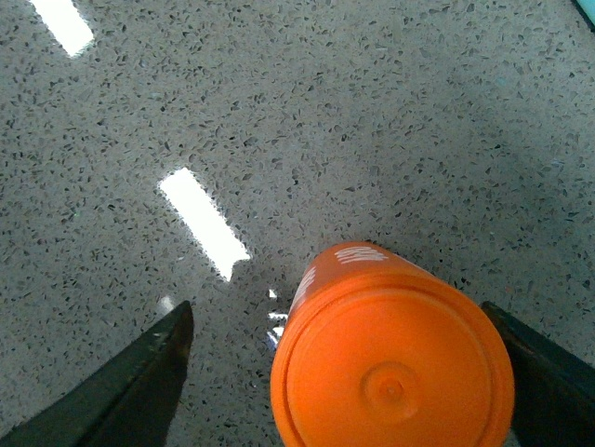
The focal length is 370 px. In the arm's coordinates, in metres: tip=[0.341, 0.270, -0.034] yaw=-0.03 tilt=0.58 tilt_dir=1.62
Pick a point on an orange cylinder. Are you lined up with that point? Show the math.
Orange cylinder: pixel (389, 358)
Spot straight below the gripper: (327, 311)
Error right in the picture ≈ 0.010 m
Error up in the picture ≈ -0.003 m
Picture right, in the arm's axes = (cos(yaw), sin(yaw)) = (cos(-0.03), sin(-0.03)) = (1.000, -0.030)
Picture up, in the arm's axes = (-sin(yaw), cos(yaw)) = (0.030, 1.000)
Move = error right · picture right + error up · picture up = 0.010 · (1.000, -0.030) + (-0.003) · (0.030, 1.000) = (0.010, -0.003) m
Target = tip + move = (0.341, 0.270) + (0.010, -0.003) = (0.351, 0.267) m
Length of the move = √(0.010² + (-0.003)²) = 0.010 m
Lined up (within 0.02 m)? 0.010 < 0.02, so yes
